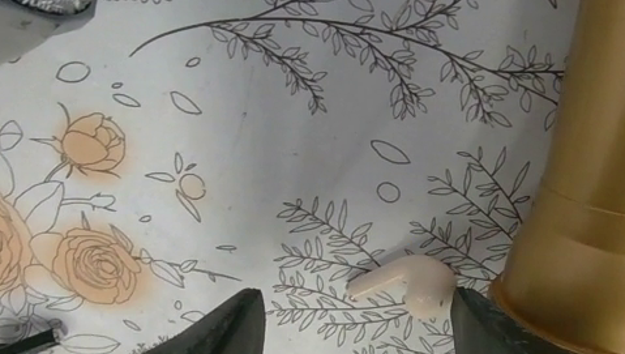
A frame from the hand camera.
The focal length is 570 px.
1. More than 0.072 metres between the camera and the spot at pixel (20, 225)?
yes
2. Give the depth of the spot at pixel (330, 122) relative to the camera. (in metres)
0.151 metres
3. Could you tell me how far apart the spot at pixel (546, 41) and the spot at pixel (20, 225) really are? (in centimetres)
15.8 centimetres
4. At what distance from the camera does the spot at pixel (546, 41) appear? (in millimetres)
135 millimetres
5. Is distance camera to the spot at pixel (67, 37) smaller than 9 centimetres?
no
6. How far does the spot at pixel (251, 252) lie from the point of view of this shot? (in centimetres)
16.7 centimetres
